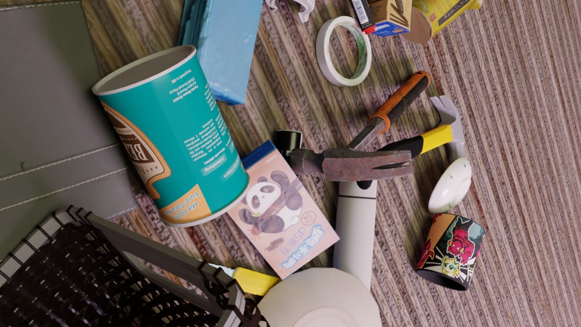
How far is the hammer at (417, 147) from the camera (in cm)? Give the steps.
Opposite edges: (356, 182), (463, 147)
True span parallel to the image plane: about 16.4 cm
Span in the image = sqrt((463 - 356)^2 + (182 - 147)^2) = 113 px
Focal length: about 530 px
Distance = focal length * true span / span in the image = 530 * 16.4 / 113 = 76.9 cm
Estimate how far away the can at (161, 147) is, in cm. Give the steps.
Opposite edges: (139, 59), (207, 221)
True span parallel to the image plane: about 16.9 cm
Span in the image = sqrt((207 - 139)^2 + (221 - 59)^2) = 176 px
Distance = focal length * true span / span in the image = 530 * 16.9 / 176 = 50.9 cm
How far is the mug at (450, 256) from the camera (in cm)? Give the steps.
Opposite edges: (462, 216), (439, 285)
True span parallel to the image plane: about 11.7 cm
Span in the image = sqrt((462 - 439)^2 + (285 - 216)^2) = 73 px
Distance = focal length * true span / span in the image = 530 * 11.7 / 73 = 84.9 cm
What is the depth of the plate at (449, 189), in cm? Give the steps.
Opposite edges: (466, 158), (432, 213)
True span parallel to the image plane: about 10.5 cm
Span in the image = sqrt((466 - 432)^2 + (213 - 158)^2) = 65 px
Distance = focal length * true span / span in the image = 530 * 10.5 / 65 = 85.6 cm
